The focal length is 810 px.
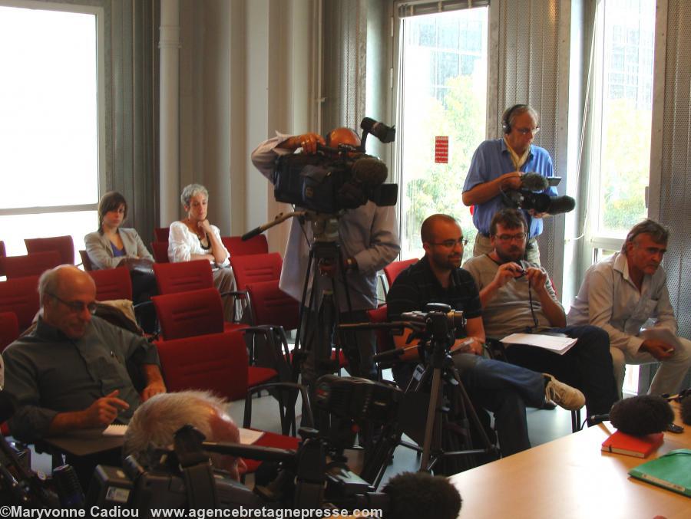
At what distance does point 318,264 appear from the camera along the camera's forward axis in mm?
3740

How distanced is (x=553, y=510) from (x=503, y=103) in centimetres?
384

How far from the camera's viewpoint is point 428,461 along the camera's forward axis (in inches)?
115

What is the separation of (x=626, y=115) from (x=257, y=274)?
2.55 m

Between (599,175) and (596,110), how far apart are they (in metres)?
0.43

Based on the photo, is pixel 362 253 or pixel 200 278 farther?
pixel 200 278

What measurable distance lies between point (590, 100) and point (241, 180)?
9.82 feet

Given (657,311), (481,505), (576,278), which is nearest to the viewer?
(481,505)

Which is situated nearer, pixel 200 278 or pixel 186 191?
pixel 200 278

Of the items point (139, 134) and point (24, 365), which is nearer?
point (24, 365)

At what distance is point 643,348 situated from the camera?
4188mm

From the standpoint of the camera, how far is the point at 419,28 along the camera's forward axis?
249 inches

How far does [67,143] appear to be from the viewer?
277 inches

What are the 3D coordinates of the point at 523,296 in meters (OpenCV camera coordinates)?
(0.91, 0.19, 4.14)

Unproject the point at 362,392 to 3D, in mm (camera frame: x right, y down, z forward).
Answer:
(31, 239, 1449)

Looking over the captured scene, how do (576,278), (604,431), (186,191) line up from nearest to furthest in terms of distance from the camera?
1. (604,431)
2. (576,278)
3. (186,191)

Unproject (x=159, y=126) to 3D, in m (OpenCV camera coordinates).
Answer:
(-1.71, -1.22, 7.41)

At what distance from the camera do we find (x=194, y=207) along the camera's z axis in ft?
20.6

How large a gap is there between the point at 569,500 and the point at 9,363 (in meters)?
1.91

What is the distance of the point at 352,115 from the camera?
636 centimetres

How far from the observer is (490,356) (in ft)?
12.5

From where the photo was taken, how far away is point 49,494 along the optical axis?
95.1 inches

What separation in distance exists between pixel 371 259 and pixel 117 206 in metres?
2.89
